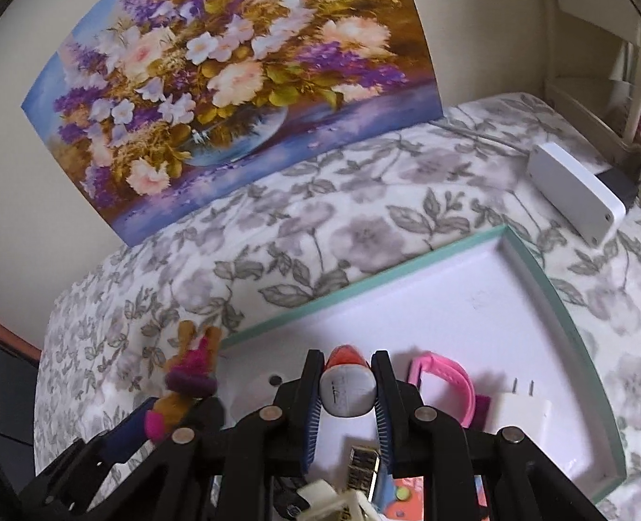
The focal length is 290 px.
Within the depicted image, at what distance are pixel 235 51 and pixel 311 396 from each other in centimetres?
37.1

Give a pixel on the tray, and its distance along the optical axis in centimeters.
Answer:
[570, 322], 14.5 centimeters

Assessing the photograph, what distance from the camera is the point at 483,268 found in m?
0.218

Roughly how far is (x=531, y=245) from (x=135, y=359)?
480 millimetres

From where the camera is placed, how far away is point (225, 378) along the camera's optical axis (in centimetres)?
25.4

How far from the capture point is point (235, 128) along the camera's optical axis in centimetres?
35.5

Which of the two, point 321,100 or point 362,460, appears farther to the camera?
point 321,100

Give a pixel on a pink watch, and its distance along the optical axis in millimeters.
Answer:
(447, 374), 179 millimeters

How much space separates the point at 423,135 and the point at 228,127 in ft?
0.852

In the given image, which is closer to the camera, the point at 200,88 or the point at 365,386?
the point at 365,386

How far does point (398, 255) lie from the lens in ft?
0.852

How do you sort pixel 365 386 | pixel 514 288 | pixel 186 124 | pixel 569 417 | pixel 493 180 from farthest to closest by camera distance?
pixel 186 124 → pixel 493 180 → pixel 514 288 → pixel 569 417 → pixel 365 386

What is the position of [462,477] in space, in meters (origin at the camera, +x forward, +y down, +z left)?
(0.045, 0.048, -0.031)

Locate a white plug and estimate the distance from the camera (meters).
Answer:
(525, 410), 0.119 meters

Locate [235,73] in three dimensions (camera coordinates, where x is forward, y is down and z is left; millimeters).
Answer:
(299, -235, 111)

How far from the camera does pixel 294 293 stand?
0.919 feet

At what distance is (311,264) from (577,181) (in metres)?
0.275

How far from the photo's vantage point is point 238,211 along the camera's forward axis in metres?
0.388

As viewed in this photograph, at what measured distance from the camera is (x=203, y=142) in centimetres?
36.3

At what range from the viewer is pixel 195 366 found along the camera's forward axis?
0.136m

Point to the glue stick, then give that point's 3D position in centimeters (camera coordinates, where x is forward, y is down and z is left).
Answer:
(347,385), at (9.4, 4.4, -0.9)
